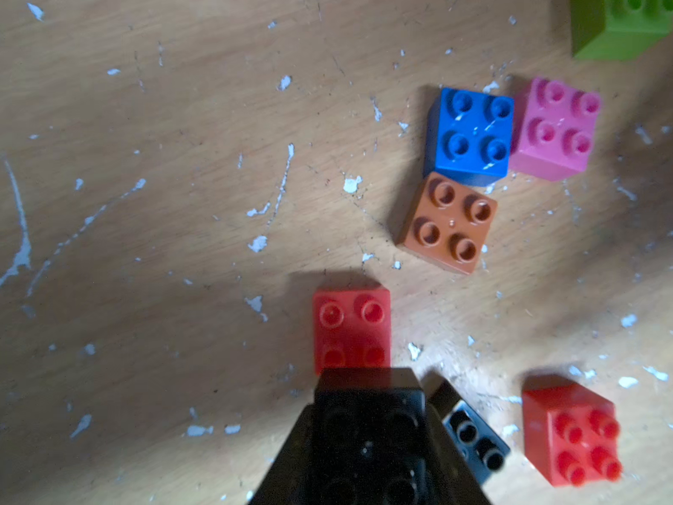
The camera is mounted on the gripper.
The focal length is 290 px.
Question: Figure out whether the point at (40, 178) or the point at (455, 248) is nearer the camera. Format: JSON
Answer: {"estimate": "point at (455, 248)"}

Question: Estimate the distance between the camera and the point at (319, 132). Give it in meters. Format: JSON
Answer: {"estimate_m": 0.134}

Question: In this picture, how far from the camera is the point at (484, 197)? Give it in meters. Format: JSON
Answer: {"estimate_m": 0.111}

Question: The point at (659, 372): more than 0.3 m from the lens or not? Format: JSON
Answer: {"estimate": false}

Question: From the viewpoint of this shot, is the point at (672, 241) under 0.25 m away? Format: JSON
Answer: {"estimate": true}

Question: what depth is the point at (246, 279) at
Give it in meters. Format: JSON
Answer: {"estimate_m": 0.135}

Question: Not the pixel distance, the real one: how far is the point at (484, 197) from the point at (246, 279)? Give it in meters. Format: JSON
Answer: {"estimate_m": 0.108}

